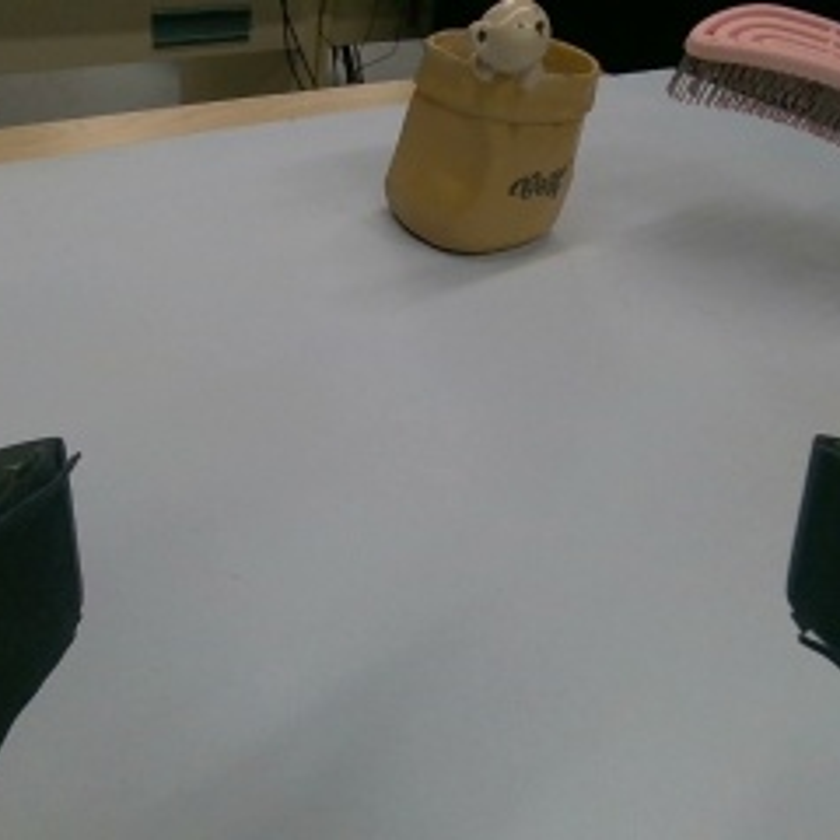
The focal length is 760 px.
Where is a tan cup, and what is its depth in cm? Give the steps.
Location: (481, 176)
Opposite edges: (408, 117), (572, 166)
Size in pixels = √((572 - 408)² + (166 - 117)²) = 171 px
True size ≈ 7.5 cm
Depth = focal length · true size / size in pixels = 760 · 7.5 / 171 = 33.3 cm
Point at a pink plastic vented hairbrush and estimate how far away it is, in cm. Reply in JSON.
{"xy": [782, 64], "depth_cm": 32.2}
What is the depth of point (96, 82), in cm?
211.2
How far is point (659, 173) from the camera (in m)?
0.456
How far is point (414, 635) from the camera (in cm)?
18.5
